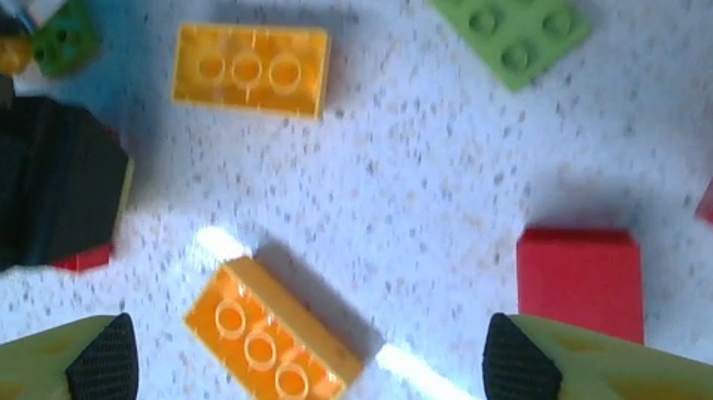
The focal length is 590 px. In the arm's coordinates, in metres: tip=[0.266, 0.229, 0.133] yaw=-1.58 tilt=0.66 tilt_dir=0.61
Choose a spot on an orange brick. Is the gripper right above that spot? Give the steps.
Orange brick: pixel (271, 350)
Spot straight below the gripper: (451, 244)
Error right in the picture ≈ -0.062 m
Error up in the picture ≈ -0.039 m
Picture right, in the arm's axes = (cos(yaw), sin(yaw)) = (cos(-1.58), sin(-1.58)) = (-0.009, -1.000)
Picture up, in the arm's axes = (-sin(yaw), cos(yaw)) = (1.000, -0.009)
Move = error right × picture right + error up × picture up = -0.062 × (-0.009, -1.000) + (-0.039) × (1.000, -0.009) = (-0.038, 0.062) m
Goal = tip + move = (0.266, 0.229) + (-0.038, 0.062) = (0.228, 0.291) m
Distance to move = √((-0.038)² + 0.062²) = 0.073 m
Lined up (within 0.02 m)? 0.073 ≥ 0.02, so no
